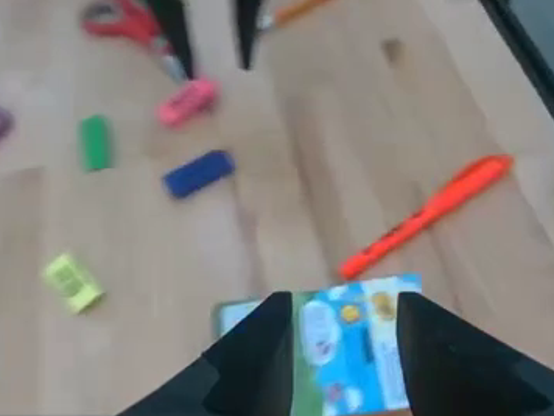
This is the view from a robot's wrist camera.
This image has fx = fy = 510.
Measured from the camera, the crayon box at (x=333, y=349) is 0.262 meters away.
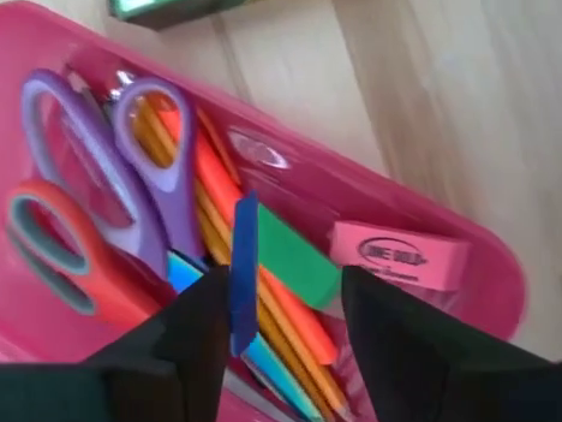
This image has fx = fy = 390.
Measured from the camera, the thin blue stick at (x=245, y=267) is 0.102 meters away.
